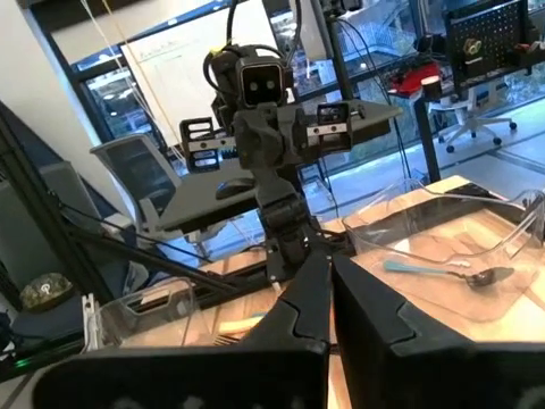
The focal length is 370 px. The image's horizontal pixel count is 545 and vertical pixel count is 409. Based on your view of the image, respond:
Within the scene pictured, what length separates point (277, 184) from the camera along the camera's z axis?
0.649 metres

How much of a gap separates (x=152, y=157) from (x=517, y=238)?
6.425 ft

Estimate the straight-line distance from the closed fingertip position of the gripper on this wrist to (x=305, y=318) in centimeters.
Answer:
4.4

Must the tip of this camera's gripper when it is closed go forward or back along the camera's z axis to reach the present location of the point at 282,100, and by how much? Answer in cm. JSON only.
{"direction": "forward", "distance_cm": 32.0}

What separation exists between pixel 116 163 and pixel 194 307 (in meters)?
1.741

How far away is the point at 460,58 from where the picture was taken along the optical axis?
78.76 inches

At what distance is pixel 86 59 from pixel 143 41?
26.44 inches

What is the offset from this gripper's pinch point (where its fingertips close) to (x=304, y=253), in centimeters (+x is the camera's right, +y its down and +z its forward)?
(4.2, 7.3, 57.4)

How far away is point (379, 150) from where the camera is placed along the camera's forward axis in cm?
352.1

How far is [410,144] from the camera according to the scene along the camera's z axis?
10.664ft

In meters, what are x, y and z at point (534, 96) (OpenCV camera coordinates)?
(2.578, -1.070, 3.402)

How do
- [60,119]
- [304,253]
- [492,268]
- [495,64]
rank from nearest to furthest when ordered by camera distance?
[492,268], [304,253], [495,64], [60,119]

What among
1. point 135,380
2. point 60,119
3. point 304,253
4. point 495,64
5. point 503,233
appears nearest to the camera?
point 135,380

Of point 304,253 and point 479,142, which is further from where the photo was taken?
point 479,142

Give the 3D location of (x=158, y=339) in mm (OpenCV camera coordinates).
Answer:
(-196, 233, 654)

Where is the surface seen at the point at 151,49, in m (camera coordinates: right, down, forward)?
(-0.955, -1.235, 3.004)

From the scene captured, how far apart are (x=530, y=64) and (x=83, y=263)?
94.77 inches

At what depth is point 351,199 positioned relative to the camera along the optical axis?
3017 mm

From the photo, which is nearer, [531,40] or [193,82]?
[531,40]

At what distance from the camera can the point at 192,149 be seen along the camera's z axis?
0.407 meters

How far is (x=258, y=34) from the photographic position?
2.847 meters

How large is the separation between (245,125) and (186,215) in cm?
77.2

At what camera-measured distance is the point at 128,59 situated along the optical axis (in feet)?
9.929

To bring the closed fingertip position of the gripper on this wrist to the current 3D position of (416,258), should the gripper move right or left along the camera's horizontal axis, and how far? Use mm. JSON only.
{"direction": "right", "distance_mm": 206}

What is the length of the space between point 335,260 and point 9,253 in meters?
2.155

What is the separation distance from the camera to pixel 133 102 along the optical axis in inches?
134.63

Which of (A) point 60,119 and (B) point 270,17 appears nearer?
(B) point 270,17
